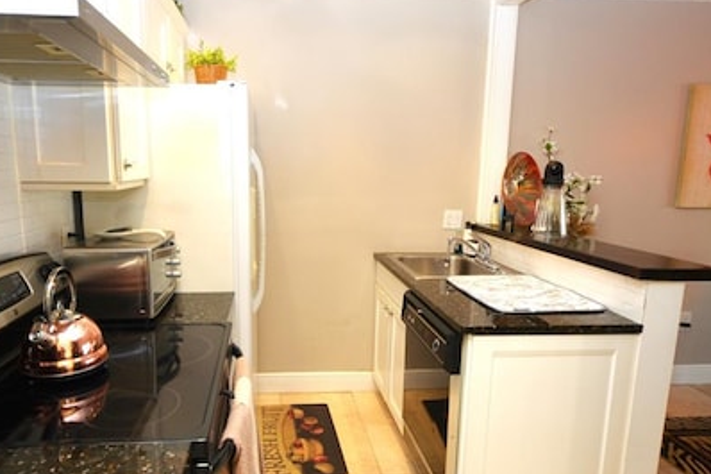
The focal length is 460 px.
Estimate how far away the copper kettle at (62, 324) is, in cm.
124.0
